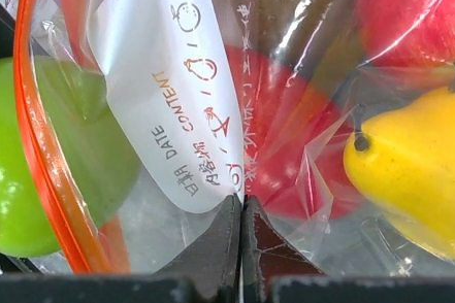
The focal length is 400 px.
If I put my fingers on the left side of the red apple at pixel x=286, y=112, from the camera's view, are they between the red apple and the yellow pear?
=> No.
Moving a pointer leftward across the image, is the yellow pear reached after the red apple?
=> No.
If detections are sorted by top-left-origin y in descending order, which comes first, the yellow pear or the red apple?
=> The yellow pear.
